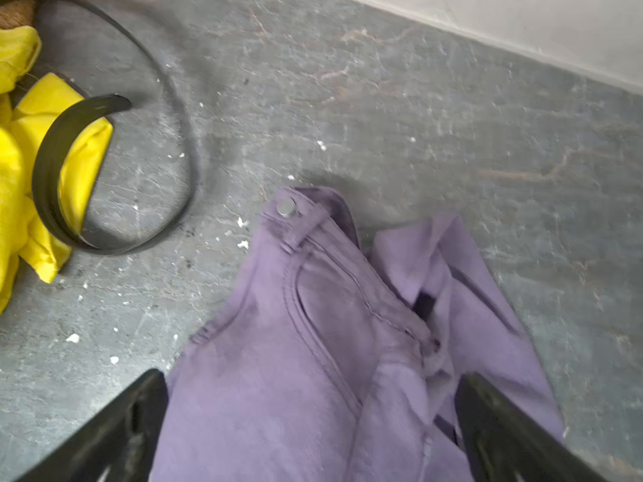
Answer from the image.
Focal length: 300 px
How much more must the gripper move forward for its fingers to be level with the purple trousers near (298,315), in cm? Just the number.
Answer:
12.6
Are the gripper and the purple trousers near (298,315) aligned to within 4cm? Reply YES or NO.
Answer:
NO
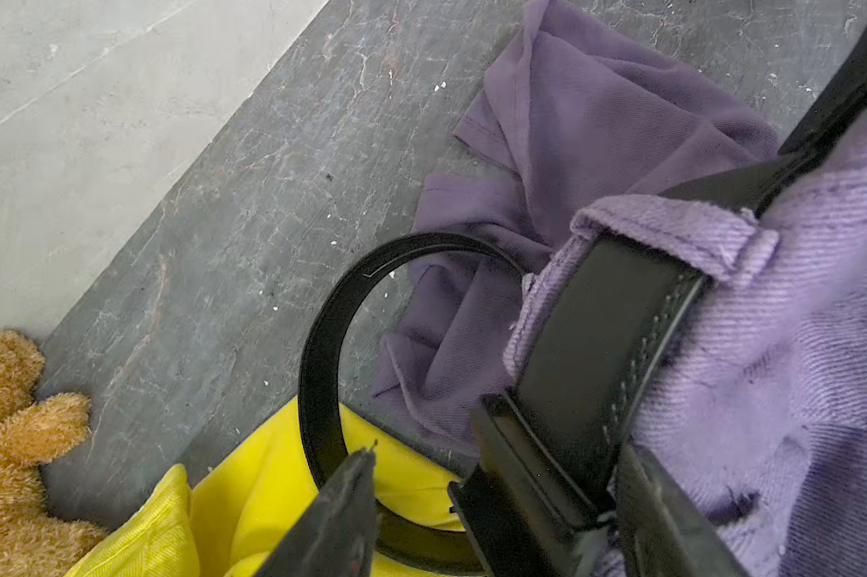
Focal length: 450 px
How much more must the gripper move forward for its fingers to be level with the yellow garment near (241,546), in cm? Just the number.
Answer:
11.7
Are the gripper and the black belt near (600,349) aligned to within 5cm? Reply YES or NO.
Answer:
YES
